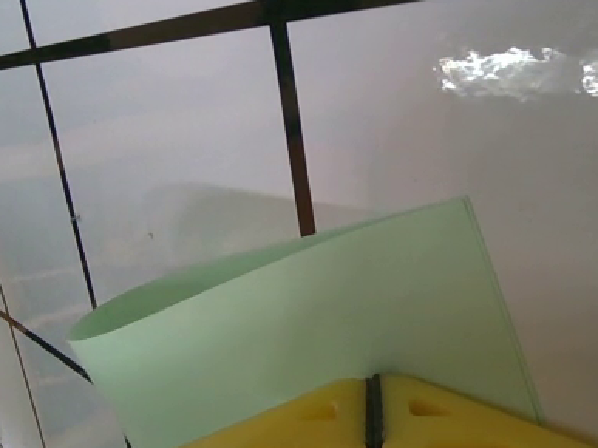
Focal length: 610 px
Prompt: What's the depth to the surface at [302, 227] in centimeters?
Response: Approx. 9.8 cm.

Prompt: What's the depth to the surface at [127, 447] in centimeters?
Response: Approx. 19.7 cm.

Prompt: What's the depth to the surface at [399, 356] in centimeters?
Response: Approx. 8.5 cm.

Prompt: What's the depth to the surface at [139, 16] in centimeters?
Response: Approx. 11.7 cm.

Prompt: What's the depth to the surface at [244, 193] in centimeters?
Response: Approx. 10.8 cm.

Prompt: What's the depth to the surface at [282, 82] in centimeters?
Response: Approx. 9.2 cm.

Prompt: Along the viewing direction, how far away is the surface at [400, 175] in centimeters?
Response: Approx. 7.9 cm.

